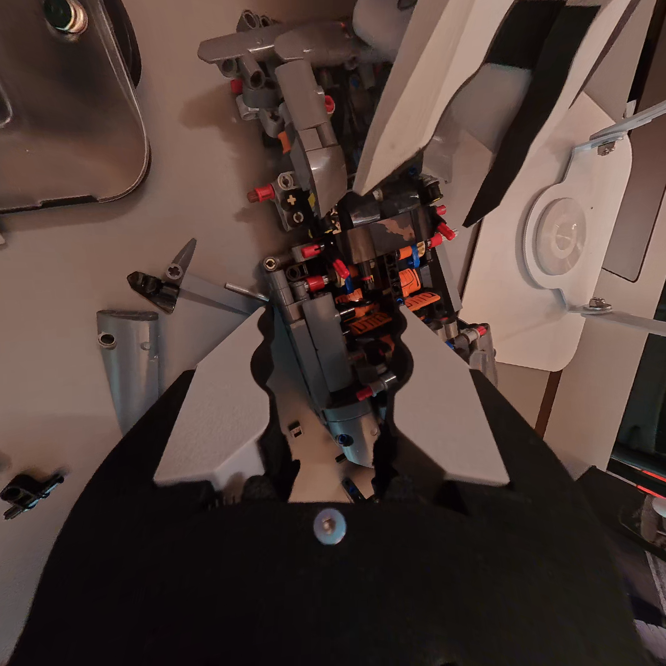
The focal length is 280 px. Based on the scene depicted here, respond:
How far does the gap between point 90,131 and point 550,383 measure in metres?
0.38

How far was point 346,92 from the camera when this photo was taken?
0.13 metres

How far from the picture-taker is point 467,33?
7.8 cm

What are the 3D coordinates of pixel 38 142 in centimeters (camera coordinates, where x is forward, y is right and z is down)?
(10.3, -10.9, -7.1)

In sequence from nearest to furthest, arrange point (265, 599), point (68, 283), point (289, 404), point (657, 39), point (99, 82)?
1. point (265, 599)
2. point (99, 82)
3. point (68, 283)
4. point (289, 404)
5. point (657, 39)

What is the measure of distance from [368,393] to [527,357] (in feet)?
0.66

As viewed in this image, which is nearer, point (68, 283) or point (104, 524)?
point (104, 524)

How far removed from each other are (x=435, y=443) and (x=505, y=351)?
0.708ft

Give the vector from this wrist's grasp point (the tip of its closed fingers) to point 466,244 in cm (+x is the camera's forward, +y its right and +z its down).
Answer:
(5.8, 10.0, -5.2)

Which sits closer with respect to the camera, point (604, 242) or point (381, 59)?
point (381, 59)

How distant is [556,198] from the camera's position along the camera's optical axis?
0.23 m

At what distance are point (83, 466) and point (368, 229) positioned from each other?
18.2cm

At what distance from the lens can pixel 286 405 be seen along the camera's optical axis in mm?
176

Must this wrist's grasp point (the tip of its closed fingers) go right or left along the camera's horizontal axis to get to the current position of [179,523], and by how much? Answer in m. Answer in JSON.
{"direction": "left", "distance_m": 0.030}

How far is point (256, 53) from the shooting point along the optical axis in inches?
4.40

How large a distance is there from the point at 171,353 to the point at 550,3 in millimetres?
237

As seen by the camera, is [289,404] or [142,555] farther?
[289,404]

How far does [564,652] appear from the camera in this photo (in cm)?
3.7

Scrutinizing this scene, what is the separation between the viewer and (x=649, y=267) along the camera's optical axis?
0.32m

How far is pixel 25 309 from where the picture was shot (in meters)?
0.12

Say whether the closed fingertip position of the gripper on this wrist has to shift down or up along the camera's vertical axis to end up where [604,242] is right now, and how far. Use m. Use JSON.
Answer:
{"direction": "up", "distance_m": 0.073}

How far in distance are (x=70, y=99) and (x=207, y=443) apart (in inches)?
5.36

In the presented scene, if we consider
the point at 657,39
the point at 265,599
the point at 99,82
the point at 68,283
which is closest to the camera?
the point at 265,599

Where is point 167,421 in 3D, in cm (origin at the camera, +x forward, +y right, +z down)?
(7.2, -4.3, 2.3)

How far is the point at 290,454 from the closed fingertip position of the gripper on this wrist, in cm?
10.3

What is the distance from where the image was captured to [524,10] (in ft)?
0.42

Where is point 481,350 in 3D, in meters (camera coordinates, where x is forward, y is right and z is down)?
(0.166, 0.088, 0.010)
